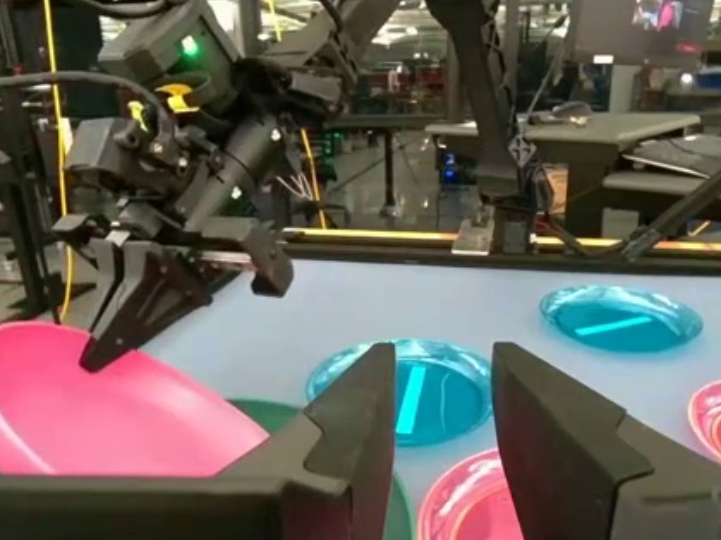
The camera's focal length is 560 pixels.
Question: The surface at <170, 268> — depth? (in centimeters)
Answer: 34.1

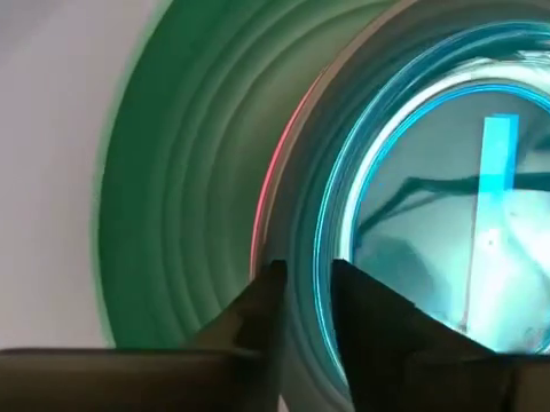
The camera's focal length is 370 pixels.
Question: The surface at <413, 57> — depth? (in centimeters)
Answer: 12.6

